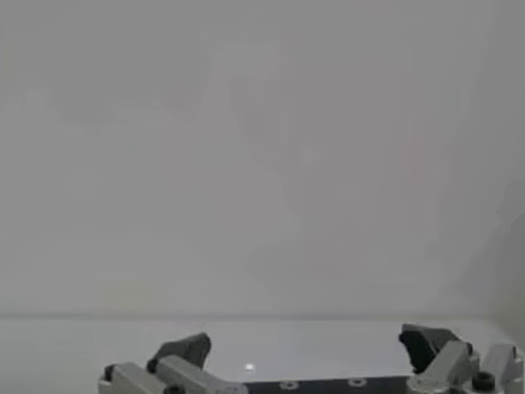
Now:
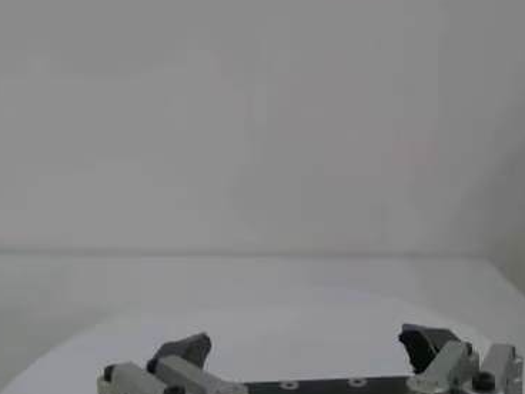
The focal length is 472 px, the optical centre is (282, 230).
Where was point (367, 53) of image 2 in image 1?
[373, 127]
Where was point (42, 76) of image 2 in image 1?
[61, 149]
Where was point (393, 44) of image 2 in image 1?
[397, 119]
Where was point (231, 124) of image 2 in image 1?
[243, 194]
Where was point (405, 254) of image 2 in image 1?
[414, 317]
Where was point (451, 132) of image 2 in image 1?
[455, 199]
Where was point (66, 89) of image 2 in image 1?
[84, 161]
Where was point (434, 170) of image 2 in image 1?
[440, 236]
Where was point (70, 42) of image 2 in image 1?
[90, 117]
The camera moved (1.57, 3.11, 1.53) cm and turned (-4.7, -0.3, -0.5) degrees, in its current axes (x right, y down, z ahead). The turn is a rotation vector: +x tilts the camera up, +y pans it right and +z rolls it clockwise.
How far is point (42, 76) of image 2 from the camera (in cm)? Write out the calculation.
In image 1: (61, 149)
Lens distortion: small
Without the rotation = (61, 149) rotated by (4.7, 0.3, 0.5) degrees = (61, 107)
Parallax in y = 107 - 76 = 31 px
Pixels from centre = 107 - 230 = -123 px
Depth = (focal length × move down - pixels from centre × move ahead) / parallax = (472 × 3.11 - (-123) × 1.53) / 31 = (1467.92 - (-188.19)) / 31 = 1656.11 / 31 = 53.4 cm
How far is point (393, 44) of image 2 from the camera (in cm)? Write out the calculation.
In image 1: (397, 119)
Lens distortion: small
Without the rotation = (397, 119) rotated by (4.7, 0.3, 0.5) degrees = (403, 78)
Parallax in y = 78 - 44 = 34 px
Pixels from centre = 78 - 230 = -152 px
Depth = (focal length × move down - pixels from centre × move ahead) / parallax = (472 × 3.11 - (-152) × 1.53) / 34 = (1467.92 - (-232.56)) / 34 = 1700.48 / 34 = 50.0 cm
